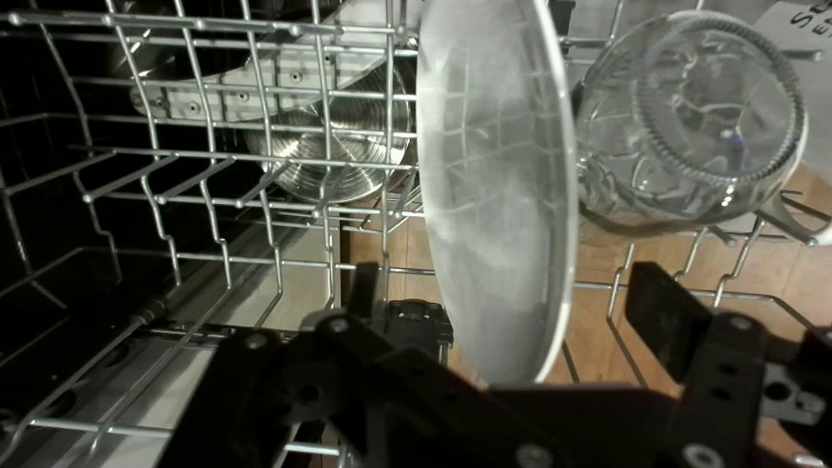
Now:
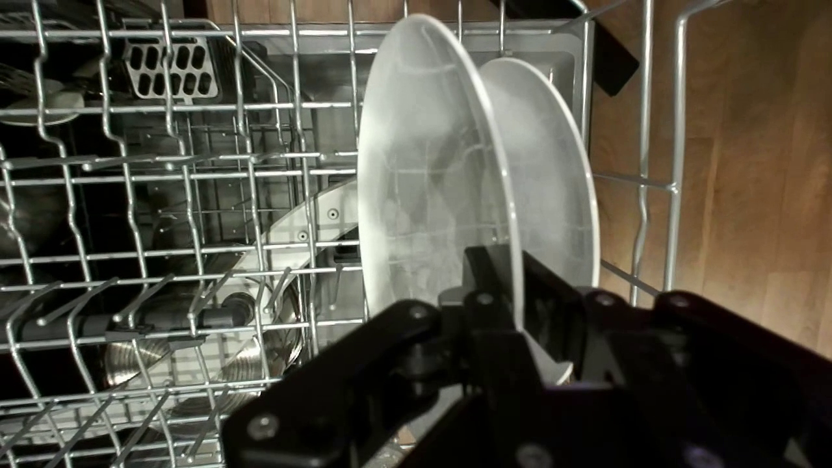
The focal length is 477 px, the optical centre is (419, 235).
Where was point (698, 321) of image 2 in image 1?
on the gripper
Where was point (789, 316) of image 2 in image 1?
out of view
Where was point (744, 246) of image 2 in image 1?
out of view
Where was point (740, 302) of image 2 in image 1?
out of view
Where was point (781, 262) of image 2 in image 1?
out of view
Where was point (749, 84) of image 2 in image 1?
out of view
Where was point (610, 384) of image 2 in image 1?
on the gripper
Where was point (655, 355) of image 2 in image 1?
on the gripper
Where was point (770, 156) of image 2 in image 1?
out of view
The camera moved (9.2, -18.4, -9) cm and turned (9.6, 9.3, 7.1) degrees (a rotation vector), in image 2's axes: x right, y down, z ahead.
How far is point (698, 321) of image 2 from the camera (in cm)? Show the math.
In image 1: it moves with the camera, so can't triangulate
Depth by eye ≈ 11.7 cm
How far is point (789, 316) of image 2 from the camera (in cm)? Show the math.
In image 1: out of view, so can't triangulate
Depth by eye ≈ 114.0 cm
